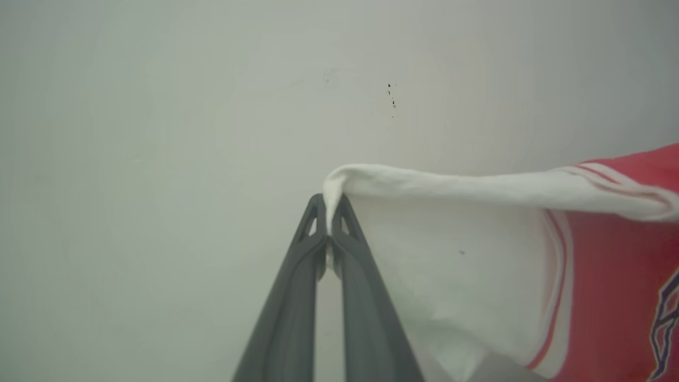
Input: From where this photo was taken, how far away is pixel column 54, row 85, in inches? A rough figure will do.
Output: 12 inches from the camera.
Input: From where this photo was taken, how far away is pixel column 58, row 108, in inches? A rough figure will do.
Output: 12 inches from the camera.
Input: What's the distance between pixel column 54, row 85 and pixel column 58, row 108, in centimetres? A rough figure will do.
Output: 3 centimetres
